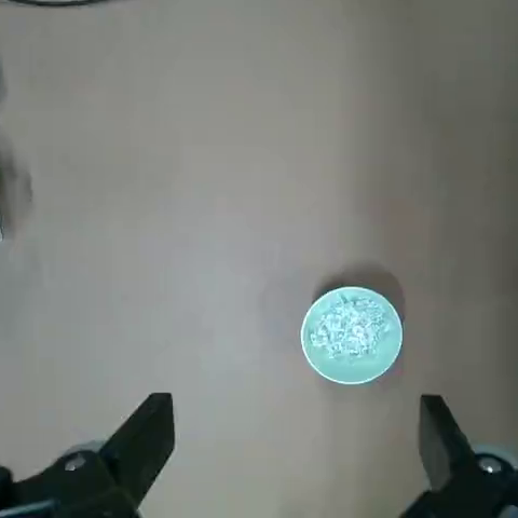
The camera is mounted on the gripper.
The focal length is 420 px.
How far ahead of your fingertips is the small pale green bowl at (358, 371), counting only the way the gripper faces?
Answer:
About 41.8 cm, forward only.
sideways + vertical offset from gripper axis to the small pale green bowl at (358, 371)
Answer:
You'd move 5.4 cm right and 15.4 cm down.
